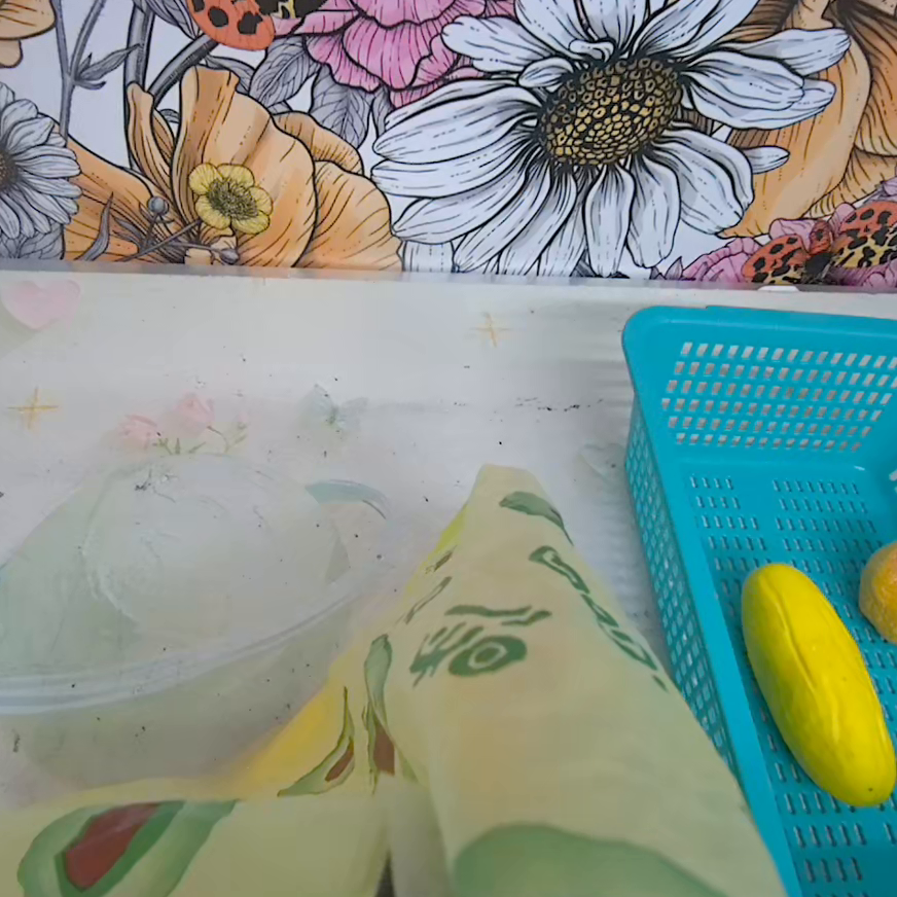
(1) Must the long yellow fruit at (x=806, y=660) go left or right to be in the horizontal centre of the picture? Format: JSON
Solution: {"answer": "left"}
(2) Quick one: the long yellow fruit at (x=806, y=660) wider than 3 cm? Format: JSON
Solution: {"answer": true}
